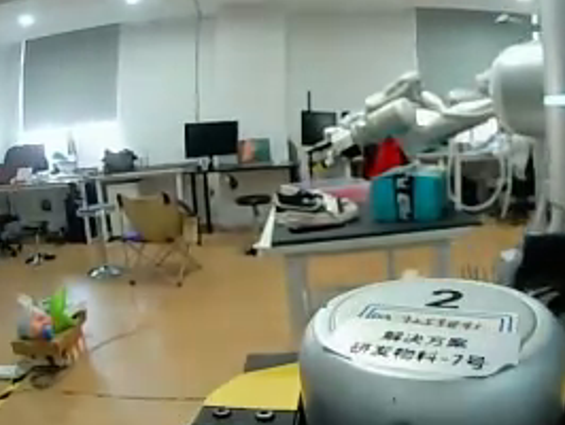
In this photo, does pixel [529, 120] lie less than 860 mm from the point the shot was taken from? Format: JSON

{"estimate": true}

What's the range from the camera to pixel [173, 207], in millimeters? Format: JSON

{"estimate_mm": 3269}

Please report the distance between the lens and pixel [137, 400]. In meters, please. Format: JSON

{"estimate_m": 1.900}

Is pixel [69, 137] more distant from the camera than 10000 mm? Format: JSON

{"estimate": false}

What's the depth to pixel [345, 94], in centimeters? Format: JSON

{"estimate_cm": 474.4}

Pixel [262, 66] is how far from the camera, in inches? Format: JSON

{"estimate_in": 188.1}

